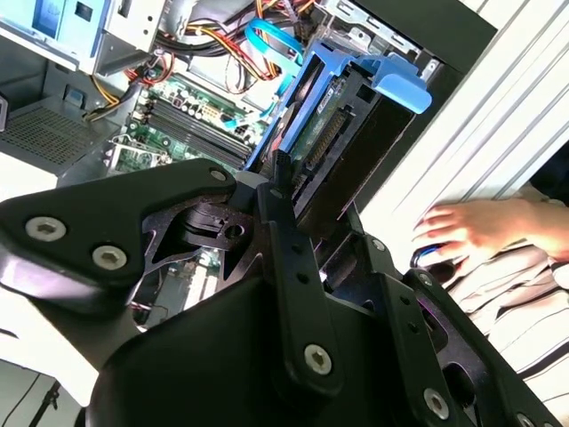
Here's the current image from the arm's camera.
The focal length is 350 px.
| range to the spot at pixel <225, 383> | 6 cm. |
| range to the spot at pixel <19, 132> | 34 cm. |
| range to the spot at pixel <443, 265> | 51 cm. |
| range to the spot at pixel <140, 293> | 43 cm. |
| range to the spot at pixel <560, 349> | 59 cm. |
| range to the spot at pixel <154, 80> | 39 cm. |
| the spot at pixel <400, 182> distance from lens | 50 cm. |
